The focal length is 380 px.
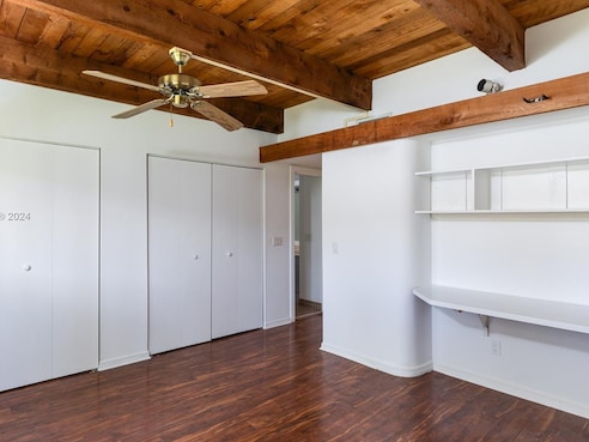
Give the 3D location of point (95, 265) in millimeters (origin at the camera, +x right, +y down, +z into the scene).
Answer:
(-1840, 408, 3352)

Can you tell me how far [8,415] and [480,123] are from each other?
4018 mm

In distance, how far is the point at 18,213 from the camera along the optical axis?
2.94m

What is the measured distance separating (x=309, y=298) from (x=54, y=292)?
3.96m

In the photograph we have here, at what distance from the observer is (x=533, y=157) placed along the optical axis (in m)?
3.05

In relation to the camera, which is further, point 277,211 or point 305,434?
point 277,211

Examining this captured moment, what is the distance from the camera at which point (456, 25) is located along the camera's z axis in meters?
2.26

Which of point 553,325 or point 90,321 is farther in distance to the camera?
point 90,321

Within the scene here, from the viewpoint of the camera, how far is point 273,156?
456cm

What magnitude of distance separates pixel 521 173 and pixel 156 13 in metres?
2.87

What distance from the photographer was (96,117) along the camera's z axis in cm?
335

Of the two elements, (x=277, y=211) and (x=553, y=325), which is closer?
(x=553, y=325)

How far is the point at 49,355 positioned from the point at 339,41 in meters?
3.54

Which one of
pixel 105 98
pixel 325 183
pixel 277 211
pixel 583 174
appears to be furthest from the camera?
pixel 277 211

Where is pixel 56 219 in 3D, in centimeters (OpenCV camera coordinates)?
(-207, -1, 314)

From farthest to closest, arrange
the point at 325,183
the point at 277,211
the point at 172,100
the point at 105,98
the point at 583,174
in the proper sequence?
the point at 277,211
the point at 325,183
the point at 105,98
the point at 583,174
the point at 172,100

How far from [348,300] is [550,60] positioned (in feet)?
8.28

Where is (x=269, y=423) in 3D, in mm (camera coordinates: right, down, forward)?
(-177, 1379, 2608)

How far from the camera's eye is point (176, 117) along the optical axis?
3.94 m

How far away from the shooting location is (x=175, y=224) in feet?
13.0

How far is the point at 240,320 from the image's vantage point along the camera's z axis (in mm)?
4561

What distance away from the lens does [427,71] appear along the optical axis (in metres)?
3.48

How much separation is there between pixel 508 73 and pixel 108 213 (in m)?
3.55
